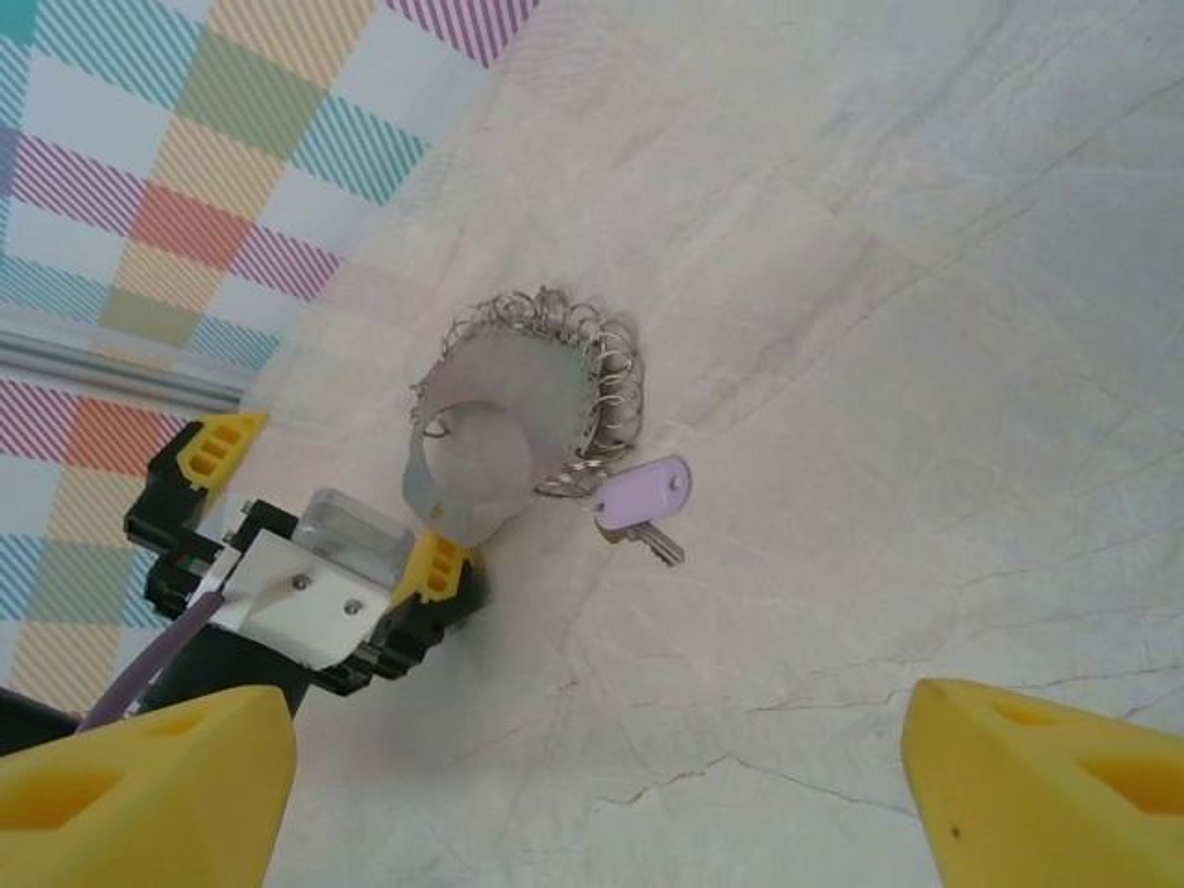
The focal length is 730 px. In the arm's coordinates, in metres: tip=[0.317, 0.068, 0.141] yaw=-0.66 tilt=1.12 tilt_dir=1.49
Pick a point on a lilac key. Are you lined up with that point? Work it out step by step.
Lilac key: at (652, 491)
Spot straight below the gripper: (1015, 728)
Offset right in the image ≈ -0.115 m
Offset up in the image ≈ 0.092 m
Image right, in the arm's axes = (cos(yaw), sin(yaw)) = (cos(-0.66), sin(-0.66)) = (0.790, -0.613)
Image up, in the arm's axes = (-sin(yaw), cos(yaw)) = (0.613, 0.790)
Move = offset right × image right + offset up × image up = -0.115 × (0.790, -0.613) + 0.092 × (0.613, 0.790) = (-0.034, 0.143) m
New position = tip + move = (0.317, 0.068) + (-0.034, 0.143) = (0.283, 0.211) m
Length of the move = √((-0.034)² + 0.143²) = 0.147 m
Lined up (within 0.02 m)? 0.147 ≥ 0.02, so no
